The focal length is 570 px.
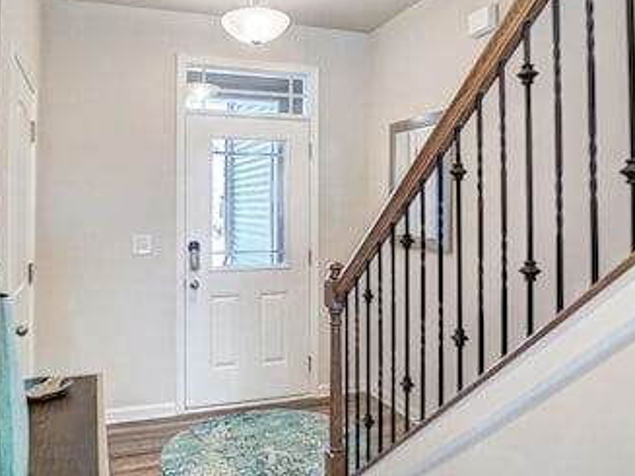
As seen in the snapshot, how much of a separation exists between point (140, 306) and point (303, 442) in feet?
4.33

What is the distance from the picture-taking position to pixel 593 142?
1205mm

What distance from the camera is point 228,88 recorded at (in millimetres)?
3785

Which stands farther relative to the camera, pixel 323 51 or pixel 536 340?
pixel 323 51

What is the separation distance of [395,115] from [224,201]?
1282 mm

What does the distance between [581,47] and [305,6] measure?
178 cm

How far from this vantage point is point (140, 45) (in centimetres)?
354

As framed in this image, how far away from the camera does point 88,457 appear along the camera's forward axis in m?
1.34

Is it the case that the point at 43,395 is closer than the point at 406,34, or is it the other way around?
the point at 43,395

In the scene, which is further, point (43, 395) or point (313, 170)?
point (313, 170)

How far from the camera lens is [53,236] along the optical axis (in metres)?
3.39

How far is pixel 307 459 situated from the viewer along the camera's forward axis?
3.13 meters

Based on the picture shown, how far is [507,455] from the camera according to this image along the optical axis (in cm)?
134

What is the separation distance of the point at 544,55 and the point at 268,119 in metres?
1.86

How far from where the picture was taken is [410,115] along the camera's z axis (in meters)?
3.60

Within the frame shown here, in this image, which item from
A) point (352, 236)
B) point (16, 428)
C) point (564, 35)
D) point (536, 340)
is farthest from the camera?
point (352, 236)

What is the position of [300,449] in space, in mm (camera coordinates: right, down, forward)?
(-104, 1172, 3242)

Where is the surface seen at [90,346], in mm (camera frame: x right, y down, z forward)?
(-1411, 663, 3509)

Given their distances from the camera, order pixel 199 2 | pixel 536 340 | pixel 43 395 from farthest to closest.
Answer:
pixel 199 2 → pixel 43 395 → pixel 536 340

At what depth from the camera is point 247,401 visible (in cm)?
390

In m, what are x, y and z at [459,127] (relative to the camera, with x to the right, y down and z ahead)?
(0.39, -0.31, 1.55)

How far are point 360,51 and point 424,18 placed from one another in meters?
0.71

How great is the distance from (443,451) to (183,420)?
2.48 meters
